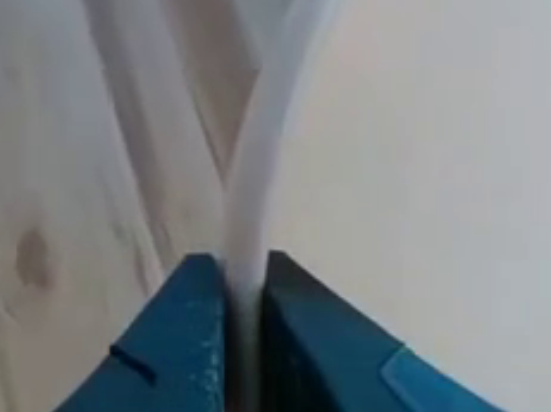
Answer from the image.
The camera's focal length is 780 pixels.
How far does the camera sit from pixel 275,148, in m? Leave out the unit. 0.103
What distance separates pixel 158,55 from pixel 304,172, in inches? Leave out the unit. 13.7
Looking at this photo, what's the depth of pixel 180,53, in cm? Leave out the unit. 45.3
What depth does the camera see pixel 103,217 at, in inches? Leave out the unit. 16.3
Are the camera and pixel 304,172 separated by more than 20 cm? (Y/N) N
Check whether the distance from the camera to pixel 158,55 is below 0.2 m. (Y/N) N
